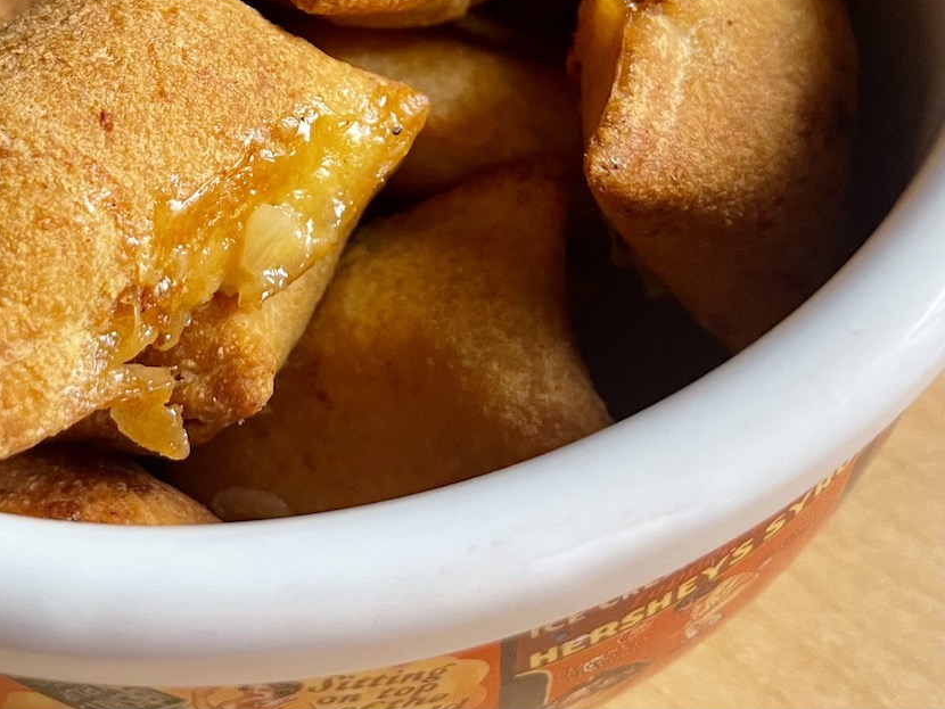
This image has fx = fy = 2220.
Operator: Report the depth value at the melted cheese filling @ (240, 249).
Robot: 13.5 cm.
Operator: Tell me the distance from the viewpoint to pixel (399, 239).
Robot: 14.9 cm.
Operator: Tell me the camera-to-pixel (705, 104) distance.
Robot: 14.0 cm.
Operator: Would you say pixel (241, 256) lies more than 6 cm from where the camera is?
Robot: Yes.
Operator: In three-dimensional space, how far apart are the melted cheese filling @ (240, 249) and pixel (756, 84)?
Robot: 3.5 cm.
